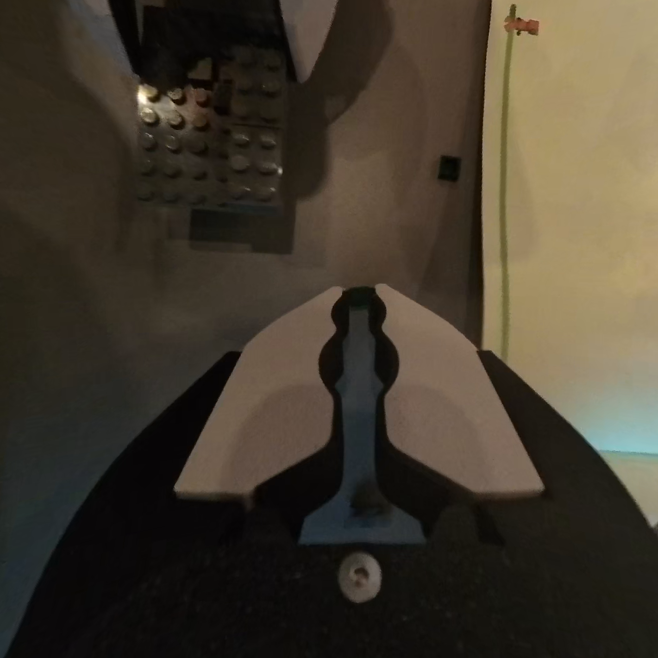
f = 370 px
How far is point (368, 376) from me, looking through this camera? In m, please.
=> That's 0.148 metres.
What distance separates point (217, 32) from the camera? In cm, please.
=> Depth: 12.1 centimetres.
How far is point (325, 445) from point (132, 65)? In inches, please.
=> Just about 5.1 inches.
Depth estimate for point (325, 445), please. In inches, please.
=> Point (325, 445) sits about 2.8 inches away.
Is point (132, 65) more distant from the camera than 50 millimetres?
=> Yep.
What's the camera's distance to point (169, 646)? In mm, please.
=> It's roughly 47 millimetres from the lens.
